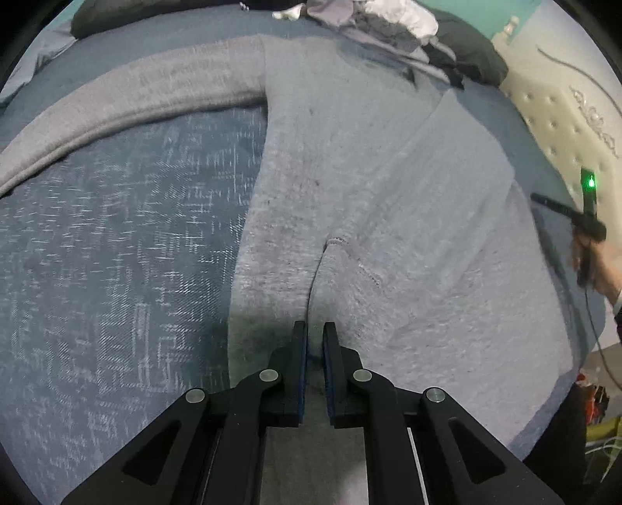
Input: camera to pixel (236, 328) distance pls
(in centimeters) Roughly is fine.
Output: 11cm.
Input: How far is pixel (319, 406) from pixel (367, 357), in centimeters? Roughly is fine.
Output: 4cm.
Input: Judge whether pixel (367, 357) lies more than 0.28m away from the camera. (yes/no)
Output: No.
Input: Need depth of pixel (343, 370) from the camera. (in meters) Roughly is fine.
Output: 0.08m.
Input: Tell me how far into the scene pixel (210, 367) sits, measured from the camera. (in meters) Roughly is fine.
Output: 0.11m.
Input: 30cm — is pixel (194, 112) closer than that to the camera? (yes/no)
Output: Yes.
